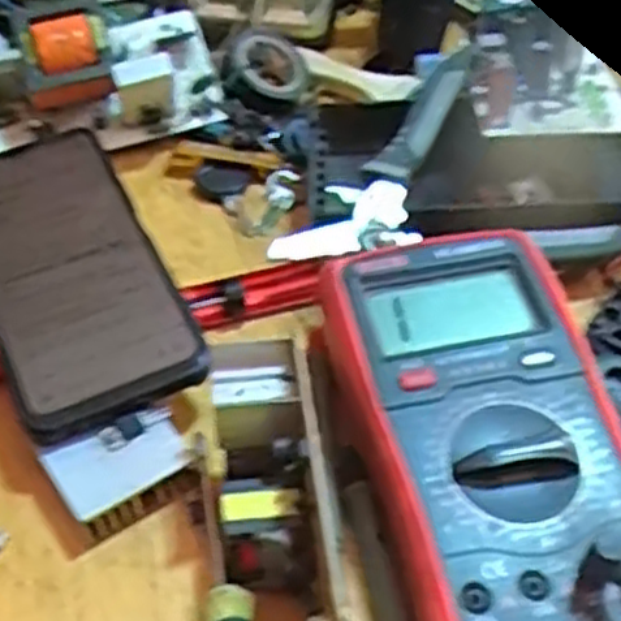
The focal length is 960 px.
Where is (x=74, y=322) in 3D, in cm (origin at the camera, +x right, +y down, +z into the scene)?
(-9.7, 0.5, 39.7)

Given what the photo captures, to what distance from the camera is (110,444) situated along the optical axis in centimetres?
37.0

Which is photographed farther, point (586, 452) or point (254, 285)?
point (254, 285)

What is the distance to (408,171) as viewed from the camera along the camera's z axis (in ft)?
1.472

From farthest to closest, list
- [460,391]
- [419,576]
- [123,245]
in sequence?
[123,245] > [460,391] > [419,576]

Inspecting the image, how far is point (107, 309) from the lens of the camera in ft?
1.305

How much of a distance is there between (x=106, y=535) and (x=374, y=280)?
140 mm

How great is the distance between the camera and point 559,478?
0.325 meters

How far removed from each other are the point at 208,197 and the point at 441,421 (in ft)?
0.699

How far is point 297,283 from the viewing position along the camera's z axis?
1.440ft

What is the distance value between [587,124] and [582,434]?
6.90 inches

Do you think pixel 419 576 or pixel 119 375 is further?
pixel 119 375

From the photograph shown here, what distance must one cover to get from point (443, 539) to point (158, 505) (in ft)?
0.383

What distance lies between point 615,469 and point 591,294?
13.5 cm

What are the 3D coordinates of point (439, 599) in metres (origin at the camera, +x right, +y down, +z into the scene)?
(0.040, 0.089, 0.299)

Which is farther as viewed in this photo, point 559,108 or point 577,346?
point 559,108

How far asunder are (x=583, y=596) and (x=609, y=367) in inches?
4.96

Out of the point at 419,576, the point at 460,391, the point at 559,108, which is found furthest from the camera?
the point at 559,108

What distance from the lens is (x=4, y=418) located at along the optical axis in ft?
1.291

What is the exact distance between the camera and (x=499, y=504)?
318mm

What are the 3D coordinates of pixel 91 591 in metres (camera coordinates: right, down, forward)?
(-0.078, 0.100, 0.346)

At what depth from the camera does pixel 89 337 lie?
1.284 ft

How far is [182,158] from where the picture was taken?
51.4cm
